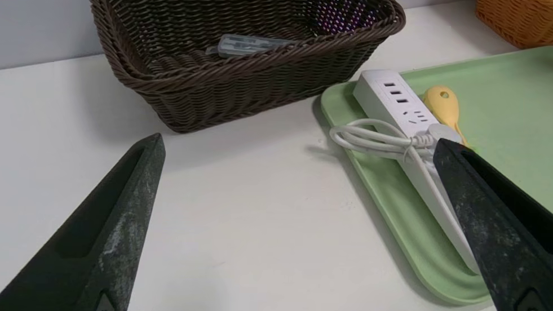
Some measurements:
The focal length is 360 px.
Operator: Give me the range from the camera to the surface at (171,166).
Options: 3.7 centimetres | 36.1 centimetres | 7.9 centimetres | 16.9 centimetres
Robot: 36.1 centimetres
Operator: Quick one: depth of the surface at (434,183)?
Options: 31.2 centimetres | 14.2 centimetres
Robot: 31.2 centimetres
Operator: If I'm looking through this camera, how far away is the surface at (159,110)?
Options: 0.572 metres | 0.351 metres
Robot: 0.351 metres
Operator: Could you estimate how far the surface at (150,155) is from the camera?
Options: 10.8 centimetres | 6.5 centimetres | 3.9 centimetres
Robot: 10.8 centimetres
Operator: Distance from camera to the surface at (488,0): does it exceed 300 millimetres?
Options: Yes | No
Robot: Yes
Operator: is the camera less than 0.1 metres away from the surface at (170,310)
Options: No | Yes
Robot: No
